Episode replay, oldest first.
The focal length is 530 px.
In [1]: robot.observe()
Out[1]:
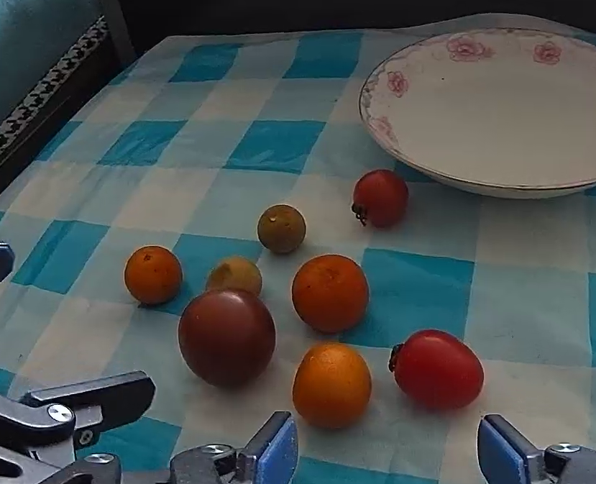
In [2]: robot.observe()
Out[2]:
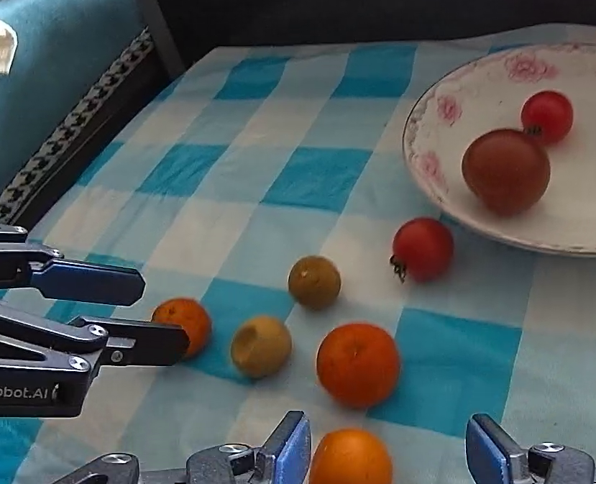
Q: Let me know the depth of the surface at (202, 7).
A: 48 cm
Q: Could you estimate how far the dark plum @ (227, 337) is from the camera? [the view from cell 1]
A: 22 cm
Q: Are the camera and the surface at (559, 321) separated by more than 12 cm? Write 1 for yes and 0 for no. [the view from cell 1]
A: 1
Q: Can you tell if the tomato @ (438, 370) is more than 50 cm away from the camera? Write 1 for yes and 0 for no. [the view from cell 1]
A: 0
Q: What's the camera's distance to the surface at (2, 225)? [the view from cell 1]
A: 36 cm
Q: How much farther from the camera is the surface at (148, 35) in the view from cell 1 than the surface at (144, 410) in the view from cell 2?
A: 28 cm
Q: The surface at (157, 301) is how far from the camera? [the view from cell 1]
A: 27 cm
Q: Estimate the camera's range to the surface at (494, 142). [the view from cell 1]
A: 30 cm
